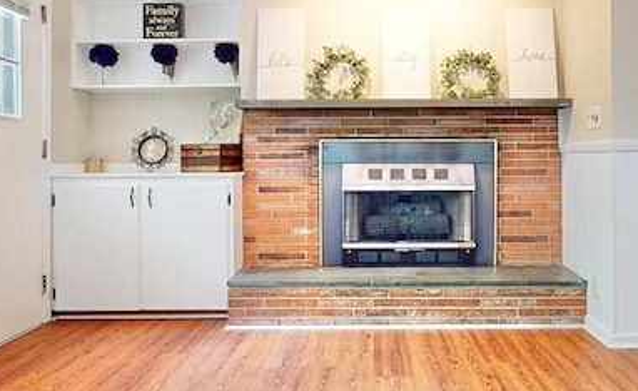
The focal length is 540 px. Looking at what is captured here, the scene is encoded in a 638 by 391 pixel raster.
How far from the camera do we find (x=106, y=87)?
374 centimetres

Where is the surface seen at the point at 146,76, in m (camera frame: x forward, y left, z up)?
(3.91, 1.19, 0.85)

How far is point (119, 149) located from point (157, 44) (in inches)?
31.4

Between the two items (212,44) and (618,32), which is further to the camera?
(212,44)

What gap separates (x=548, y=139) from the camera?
3352mm

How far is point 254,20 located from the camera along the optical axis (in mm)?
3546

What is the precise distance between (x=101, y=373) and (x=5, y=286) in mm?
871

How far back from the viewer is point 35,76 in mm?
3334

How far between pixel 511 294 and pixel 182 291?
6.47 feet

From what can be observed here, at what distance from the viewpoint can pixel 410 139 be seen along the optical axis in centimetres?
347

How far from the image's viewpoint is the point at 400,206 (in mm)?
3552

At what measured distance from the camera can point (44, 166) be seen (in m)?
3.42

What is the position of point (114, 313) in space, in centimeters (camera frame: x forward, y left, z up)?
(354, 123, -71)

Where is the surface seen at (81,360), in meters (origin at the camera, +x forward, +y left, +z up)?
(2.86, 1.14, -0.80)

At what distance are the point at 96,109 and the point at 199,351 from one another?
2.00m

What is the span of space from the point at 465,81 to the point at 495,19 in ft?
1.53

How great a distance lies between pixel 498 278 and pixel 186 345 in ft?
5.82

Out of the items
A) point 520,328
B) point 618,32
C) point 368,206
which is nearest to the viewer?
point 618,32

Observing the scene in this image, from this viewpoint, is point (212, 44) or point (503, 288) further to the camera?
point (212, 44)

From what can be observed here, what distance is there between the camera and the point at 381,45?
345 cm

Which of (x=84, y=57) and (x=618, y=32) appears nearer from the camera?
(x=618, y=32)

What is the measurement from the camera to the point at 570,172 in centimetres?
320

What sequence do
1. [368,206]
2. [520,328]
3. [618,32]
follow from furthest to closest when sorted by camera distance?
[368,206] > [520,328] > [618,32]
